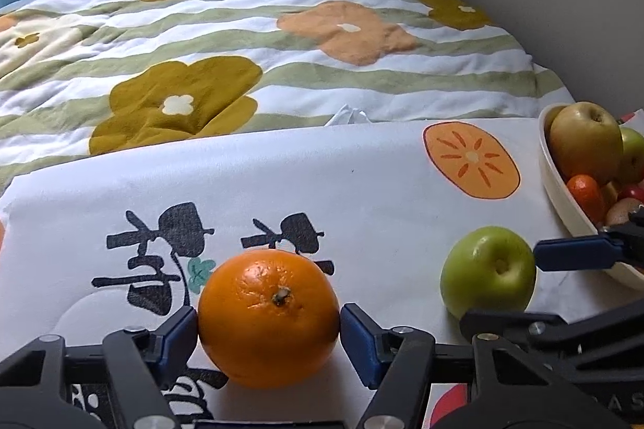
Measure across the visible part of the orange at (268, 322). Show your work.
Real size ≈ 5.6 cm
Opposite edges: (262, 248), (275, 388)
Apparent size = √((275 - 262)² + (388 - 248)²) = 141 px
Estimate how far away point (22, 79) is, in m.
0.617
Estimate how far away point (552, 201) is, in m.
0.234
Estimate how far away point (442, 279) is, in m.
0.183
